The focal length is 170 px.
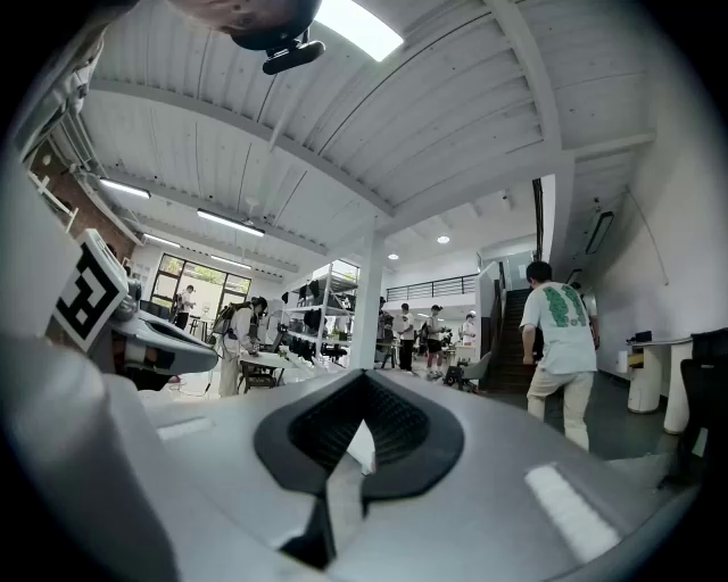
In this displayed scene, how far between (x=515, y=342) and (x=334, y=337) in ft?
12.643

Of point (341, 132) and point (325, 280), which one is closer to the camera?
point (341, 132)

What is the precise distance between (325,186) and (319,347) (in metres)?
1.977

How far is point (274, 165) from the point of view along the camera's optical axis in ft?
5.222

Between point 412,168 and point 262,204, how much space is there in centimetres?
224.0

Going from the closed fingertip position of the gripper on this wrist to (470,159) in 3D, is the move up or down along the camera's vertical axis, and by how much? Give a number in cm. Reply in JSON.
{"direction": "up", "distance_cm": 130.9}

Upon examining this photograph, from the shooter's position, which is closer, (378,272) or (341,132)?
(341,132)

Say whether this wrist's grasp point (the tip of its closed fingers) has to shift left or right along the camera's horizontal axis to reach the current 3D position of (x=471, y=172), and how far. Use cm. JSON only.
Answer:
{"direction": "right", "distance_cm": 103.2}

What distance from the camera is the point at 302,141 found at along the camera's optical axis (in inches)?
52.15

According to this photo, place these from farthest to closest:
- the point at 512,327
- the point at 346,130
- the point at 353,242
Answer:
the point at 512,327, the point at 353,242, the point at 346,130

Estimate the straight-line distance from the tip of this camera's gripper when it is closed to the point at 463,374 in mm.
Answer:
1695

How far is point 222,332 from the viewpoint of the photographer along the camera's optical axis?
1.617 meters

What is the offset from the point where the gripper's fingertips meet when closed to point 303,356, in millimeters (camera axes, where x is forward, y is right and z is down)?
(1928, -855, 845)

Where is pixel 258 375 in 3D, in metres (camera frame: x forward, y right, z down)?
(2.130, -1.667, 1.333)

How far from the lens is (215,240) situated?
11.056 feet

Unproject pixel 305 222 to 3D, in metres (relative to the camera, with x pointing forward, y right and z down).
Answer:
(2.706, -1.099, -1.108)

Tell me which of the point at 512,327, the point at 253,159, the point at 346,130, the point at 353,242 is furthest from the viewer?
the point at 512,327

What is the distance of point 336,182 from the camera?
1.644 meters

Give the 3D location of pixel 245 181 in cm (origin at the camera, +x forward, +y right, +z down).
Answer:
(178.7, -168.8, -143.4)

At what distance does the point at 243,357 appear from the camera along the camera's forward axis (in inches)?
68.19

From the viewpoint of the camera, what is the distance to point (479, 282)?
287.4 centimetres

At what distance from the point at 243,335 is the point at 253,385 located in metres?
0.754

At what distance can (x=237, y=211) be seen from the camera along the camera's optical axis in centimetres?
242.0

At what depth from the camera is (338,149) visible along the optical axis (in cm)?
142.5

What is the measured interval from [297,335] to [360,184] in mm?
2258

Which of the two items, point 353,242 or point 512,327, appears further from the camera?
point 512,327

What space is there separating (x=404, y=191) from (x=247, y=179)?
6.782ft
